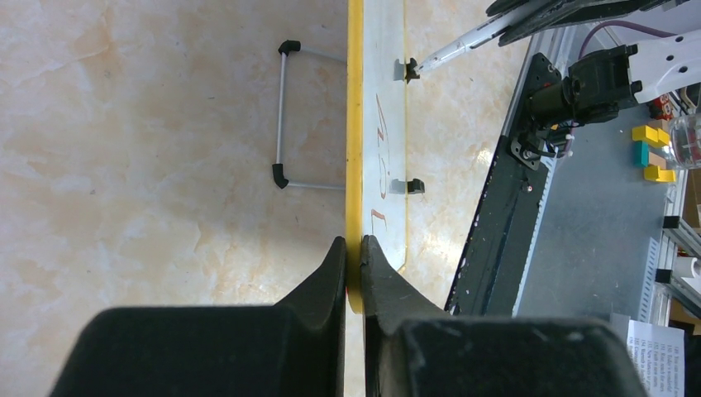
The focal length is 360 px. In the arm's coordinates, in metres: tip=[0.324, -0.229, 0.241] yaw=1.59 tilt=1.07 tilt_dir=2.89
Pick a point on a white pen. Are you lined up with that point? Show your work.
White pen: at (493, 28)
Going straight down, the gripper lands at: (252, 246)
Error right in the image ≈ 0.077 m
Error up in the image ≈ 0.117 m
Image right, in the arm's axes = (cos(yaw), sin(yaw)) = (cos(1.59), sin(1.59)) = (-0.019, 1.000)
Image up, in the arm's axes = (-sin(yaw), cos(yaw)) = (-1.000, -0.019)
Move = error right · image right + error up · image up = 0.077 · (-0.019, 1.000) + 0.117 · (-1.000, -0.019) = (-0.118, 0.075) m
Goal = tip + move = (0.324, -0.229) + (-0.118, 0.075) = (0.206, -0.154) m
Distance to move = √((-0.118)² + 0.075²) = 0.140 m
Lined up (within 0.02 m)? 0.140 ≥ 0.02, so no
